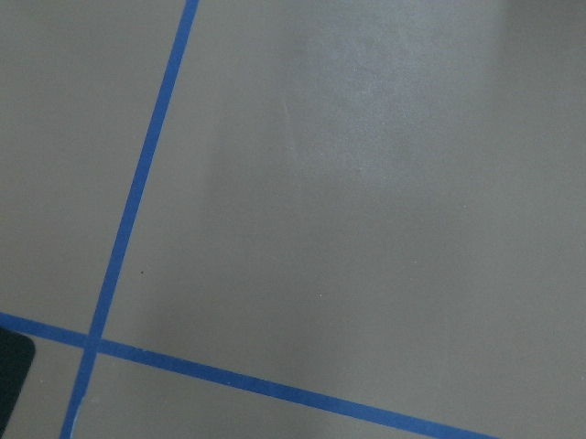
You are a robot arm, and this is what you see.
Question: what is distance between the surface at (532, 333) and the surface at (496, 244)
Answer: around 66 mm

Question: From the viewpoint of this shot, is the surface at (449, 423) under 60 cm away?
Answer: yep

